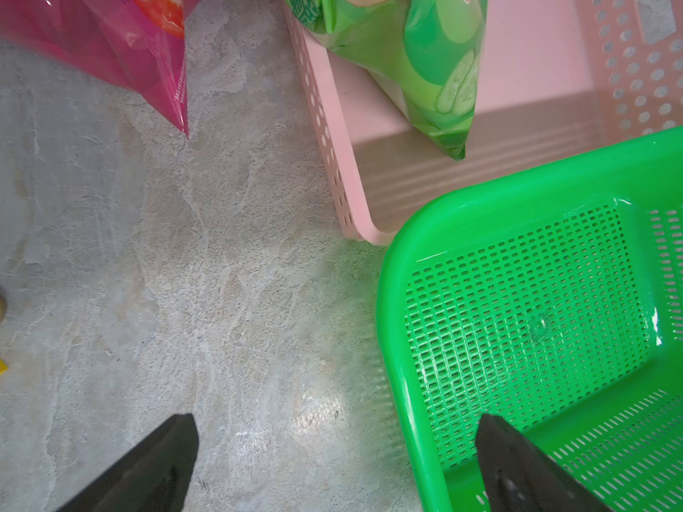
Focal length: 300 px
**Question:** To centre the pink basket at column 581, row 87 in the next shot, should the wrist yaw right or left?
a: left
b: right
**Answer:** b

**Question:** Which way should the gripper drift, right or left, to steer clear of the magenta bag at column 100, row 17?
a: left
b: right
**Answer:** b

